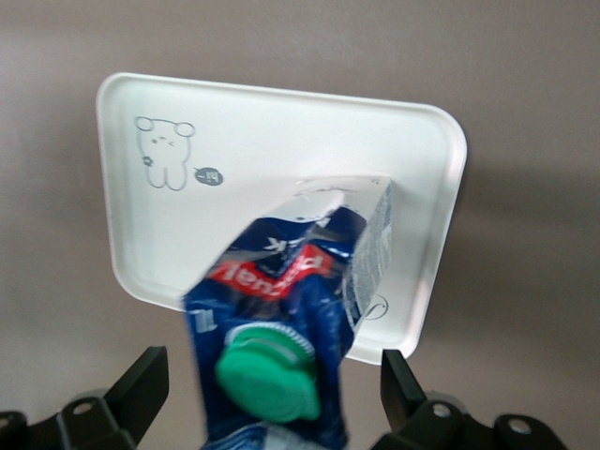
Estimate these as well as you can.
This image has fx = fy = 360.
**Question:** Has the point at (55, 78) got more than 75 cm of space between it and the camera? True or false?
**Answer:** false

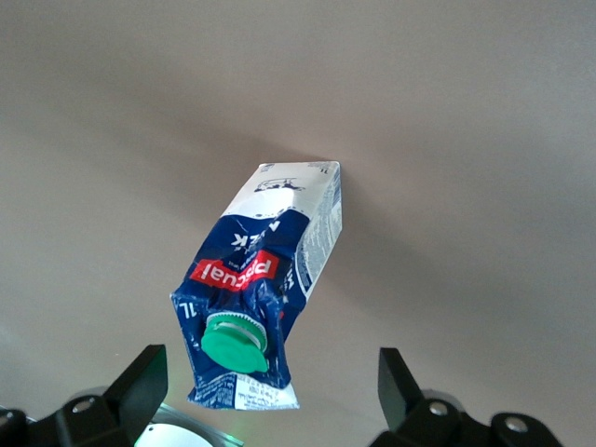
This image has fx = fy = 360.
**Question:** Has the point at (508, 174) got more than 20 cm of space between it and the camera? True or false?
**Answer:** true

